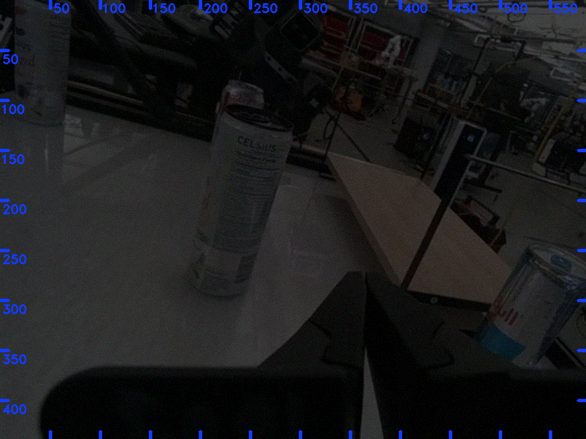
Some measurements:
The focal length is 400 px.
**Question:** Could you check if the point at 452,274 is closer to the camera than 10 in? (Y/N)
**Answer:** N

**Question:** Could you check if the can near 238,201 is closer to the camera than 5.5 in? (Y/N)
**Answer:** N

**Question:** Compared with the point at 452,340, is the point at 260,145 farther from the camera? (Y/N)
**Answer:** Y

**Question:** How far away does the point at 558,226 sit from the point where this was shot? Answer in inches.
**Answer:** 180.7 in

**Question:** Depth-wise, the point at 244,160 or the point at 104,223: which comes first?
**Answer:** The point at 244,160

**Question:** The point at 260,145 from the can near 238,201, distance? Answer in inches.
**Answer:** 1.8 in

